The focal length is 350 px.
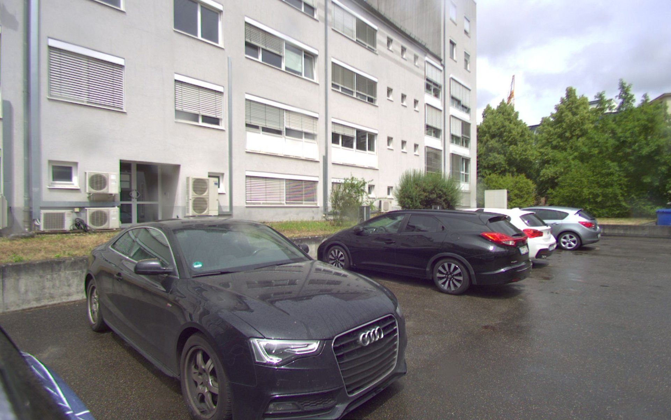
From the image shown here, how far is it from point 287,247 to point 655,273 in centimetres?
851

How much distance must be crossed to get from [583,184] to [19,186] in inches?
1120

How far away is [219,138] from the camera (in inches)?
521

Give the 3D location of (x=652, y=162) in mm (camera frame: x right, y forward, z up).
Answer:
(20143, 21784, 2823)

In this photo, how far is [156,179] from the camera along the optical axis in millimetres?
13434

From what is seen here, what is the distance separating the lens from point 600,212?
73.1ft

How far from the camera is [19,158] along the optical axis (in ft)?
29.7

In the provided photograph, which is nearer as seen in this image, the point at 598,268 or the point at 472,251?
the point at 472,251

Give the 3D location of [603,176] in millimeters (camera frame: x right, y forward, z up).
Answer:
(17704, 22568, 2020)

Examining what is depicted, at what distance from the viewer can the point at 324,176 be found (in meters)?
17.5

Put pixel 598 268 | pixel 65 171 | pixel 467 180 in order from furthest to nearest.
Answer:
pixel 467 180 > pixel 65 171 > pixel 598 268

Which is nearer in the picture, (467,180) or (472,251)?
(472,251)

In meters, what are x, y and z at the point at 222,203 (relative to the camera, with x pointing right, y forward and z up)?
(-4.12, 13.35, 0.21)

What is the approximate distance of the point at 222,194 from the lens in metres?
13.3

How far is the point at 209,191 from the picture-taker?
12.4 m

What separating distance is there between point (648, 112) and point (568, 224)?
18460mm

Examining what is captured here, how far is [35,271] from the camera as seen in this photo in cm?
509

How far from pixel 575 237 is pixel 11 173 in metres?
17.0

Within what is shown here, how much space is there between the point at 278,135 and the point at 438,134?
54.4 ft

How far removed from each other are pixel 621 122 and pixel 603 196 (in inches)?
226

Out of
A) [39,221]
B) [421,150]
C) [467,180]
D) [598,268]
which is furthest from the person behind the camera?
[467,180]

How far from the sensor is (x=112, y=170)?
34.8 ft

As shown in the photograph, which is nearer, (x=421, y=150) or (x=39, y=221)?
(x=39, y=221)
